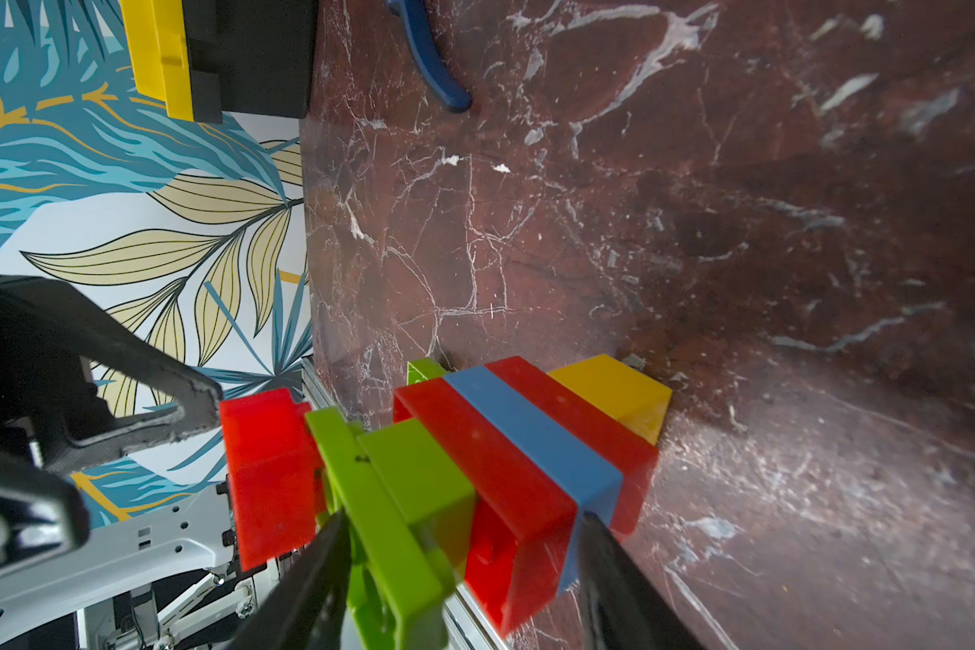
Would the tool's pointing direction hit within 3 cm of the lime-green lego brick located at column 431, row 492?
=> Yes.
